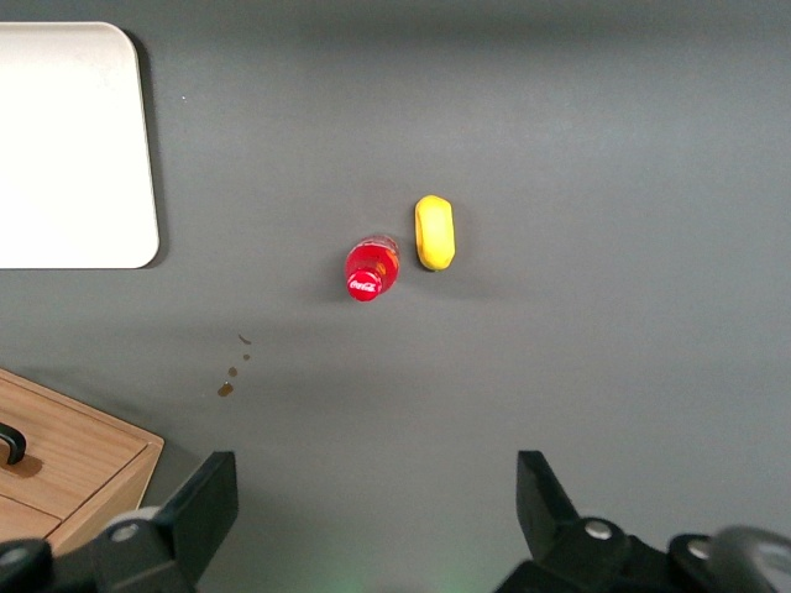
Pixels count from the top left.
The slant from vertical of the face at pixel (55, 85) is 90°.
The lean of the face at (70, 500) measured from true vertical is 2°.
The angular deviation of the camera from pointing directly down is 13°.
